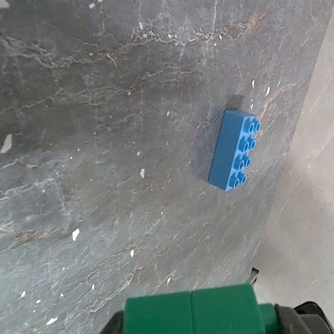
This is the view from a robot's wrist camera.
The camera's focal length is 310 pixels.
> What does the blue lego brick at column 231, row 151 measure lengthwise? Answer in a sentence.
I'd guess 2.6 inches.
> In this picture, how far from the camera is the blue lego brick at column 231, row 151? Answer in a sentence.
It's roughly 10.1 inches from the lens.
